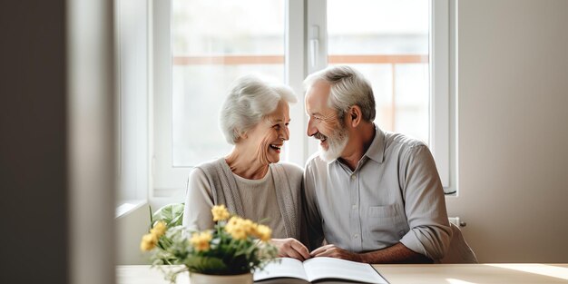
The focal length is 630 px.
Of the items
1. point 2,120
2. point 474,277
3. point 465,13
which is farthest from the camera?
point 465,13

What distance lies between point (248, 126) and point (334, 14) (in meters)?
1.09

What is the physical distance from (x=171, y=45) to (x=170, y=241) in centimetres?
185

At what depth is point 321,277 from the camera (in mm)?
1469

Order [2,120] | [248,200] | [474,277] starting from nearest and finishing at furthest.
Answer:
[2,120]
[474,277]
[248,200]

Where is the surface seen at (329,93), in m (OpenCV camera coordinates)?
(0.17, -0.17, 2.28)

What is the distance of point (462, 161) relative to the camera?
2.95m

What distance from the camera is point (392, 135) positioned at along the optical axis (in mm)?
2271

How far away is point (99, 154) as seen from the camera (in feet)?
0.77

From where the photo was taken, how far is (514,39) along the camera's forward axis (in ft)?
9.63

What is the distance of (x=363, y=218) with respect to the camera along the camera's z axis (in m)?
2.19

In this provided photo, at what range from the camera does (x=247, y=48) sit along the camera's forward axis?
3074 millimetres

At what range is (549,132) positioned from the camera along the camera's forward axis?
2947mm

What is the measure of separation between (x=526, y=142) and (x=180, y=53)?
1.71 meters

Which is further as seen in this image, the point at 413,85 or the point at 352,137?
the point at 413,85

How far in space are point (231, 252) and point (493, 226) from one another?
6.80 feet

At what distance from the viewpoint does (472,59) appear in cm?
293

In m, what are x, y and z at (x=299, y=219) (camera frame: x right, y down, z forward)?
(0.06, 0.27, 2.22)

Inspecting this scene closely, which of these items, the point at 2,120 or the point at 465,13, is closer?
the point at 2,120

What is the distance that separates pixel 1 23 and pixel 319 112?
6.82 ft

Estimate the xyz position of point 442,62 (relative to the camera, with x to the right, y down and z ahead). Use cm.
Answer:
(76, -38, 302)

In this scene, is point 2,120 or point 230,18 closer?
point 2,120

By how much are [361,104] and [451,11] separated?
3.38ft
